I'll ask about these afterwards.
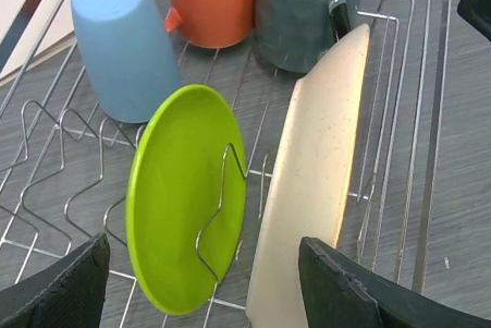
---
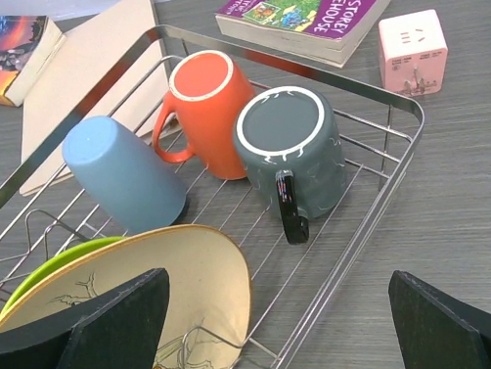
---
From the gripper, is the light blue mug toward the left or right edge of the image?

left

